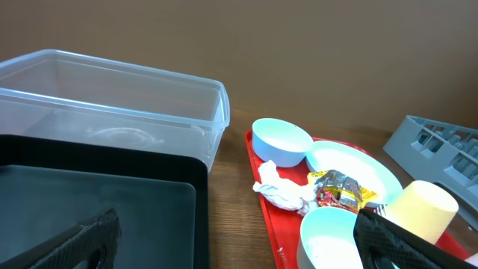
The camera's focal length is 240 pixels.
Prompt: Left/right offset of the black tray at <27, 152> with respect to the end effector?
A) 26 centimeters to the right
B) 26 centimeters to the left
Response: B

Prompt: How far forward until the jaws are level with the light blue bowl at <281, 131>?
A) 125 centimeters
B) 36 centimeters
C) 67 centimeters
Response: B

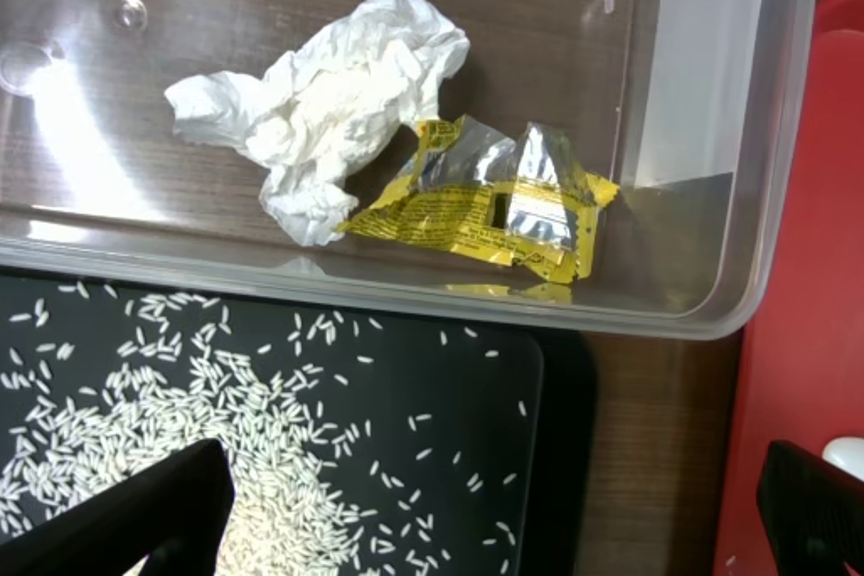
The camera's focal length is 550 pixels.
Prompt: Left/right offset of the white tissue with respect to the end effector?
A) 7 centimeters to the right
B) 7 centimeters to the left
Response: B

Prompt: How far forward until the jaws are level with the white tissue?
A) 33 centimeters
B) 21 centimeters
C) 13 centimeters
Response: C

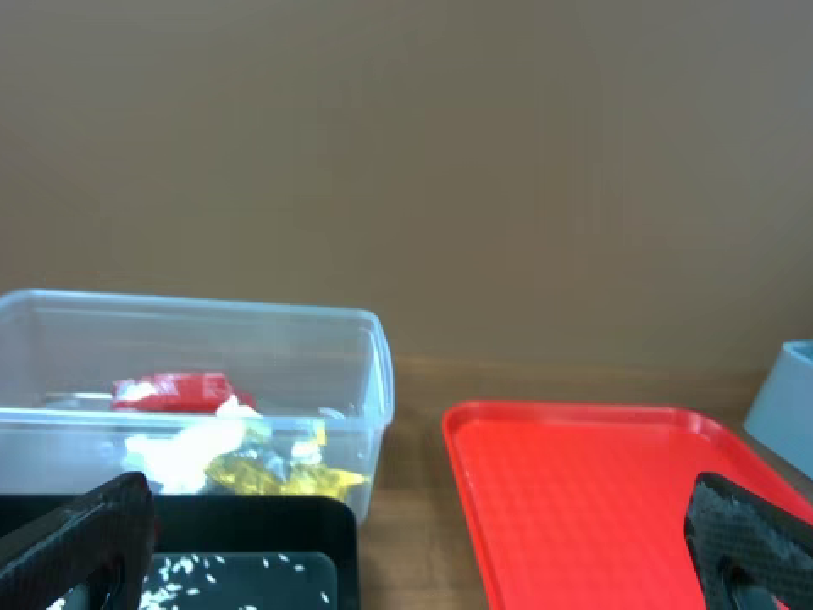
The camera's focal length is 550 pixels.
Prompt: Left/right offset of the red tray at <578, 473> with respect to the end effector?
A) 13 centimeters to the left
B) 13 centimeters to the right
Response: B

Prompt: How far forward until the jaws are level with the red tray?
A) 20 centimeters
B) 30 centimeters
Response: B

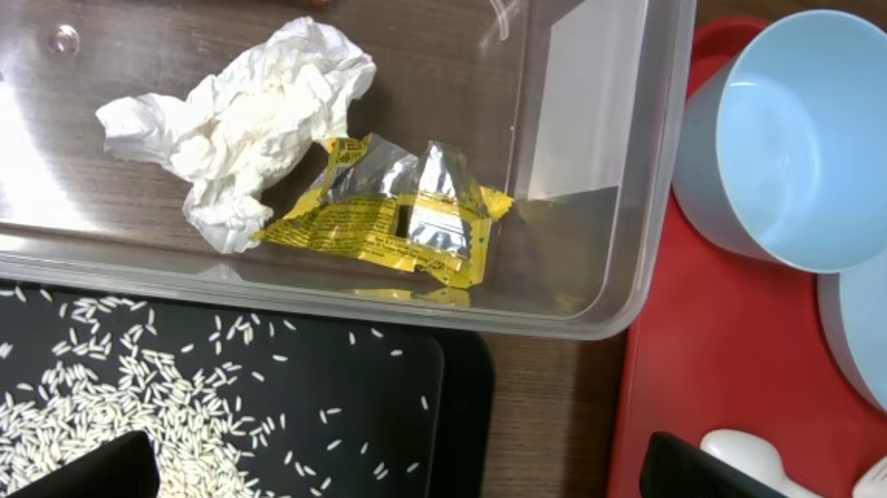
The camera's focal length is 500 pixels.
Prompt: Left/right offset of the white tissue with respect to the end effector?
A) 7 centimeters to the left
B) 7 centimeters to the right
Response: A

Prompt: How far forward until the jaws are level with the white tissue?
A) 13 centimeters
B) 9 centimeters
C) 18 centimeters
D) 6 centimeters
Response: A

